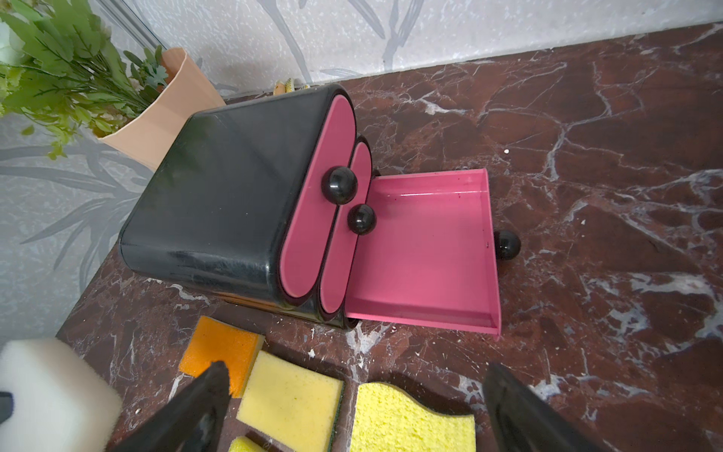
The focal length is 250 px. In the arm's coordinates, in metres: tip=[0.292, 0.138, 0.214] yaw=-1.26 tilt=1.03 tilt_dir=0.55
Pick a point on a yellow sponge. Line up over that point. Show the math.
Yellow sponge: pixel (395, 424)
Going straight down, the gripper lands at: (428, 381)
Error right in the image: about -0.031 m
Error up in the image: about -0.033 m
Image right, in the arm's axes = (cos(yaw), sin(yaw)) = (cos(-1.26), sin(-1.26)) = (0.306, -0.952)
Image up, in the arm's axes = (-sin(yaw), cos(yaw)) = (0.952, 0.306)
Move = error right * image right + error up * image up = -0.031 * (0.306, -0.952) + (-0.033) * (0.952, 0.306) = (-0.041, 0.019) m
New position = tip + move = (0.292, 0.138) + (-0.041, 0.019) = (0.251, 0.157) m
Distance to move = sqrt((-0.041)^2 + 0.019^2) = 0.045 m
Lined up already (within 0.02 m)? 0.045 >= 0.02, so no
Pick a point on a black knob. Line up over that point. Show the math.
Black knob: pixel (340, 184)
Going straight down, the gripper lands at: (428, 381)
Error right in the image: about -0.031 m
Error up in the image: about 0.126 m
Image right, in the arm's axes = (cos(yaw), sin(yaw)) = (cos(-1.26), sin(-1.26)) = (0.306, -0.952)
Image up, in the arm's axes = (-sin(yaw), cos(yaw)) = (0.952, 0.306)
Move = error right * image right + error up * image up = -0.031 * (0.306, -0.952) + 0.126 * (0.952, 0.306) = (0.110, 0.068) m
New position = tip + move = (0.292, 0.138) + (0.110, 0.068) = (0.402, 0.206) m
Distance to move = sqrt(0.110^2 + 0.068^2) = 0.129 m
Lined up already (within 0.02 m)? 0.129 >= 0.02, so no
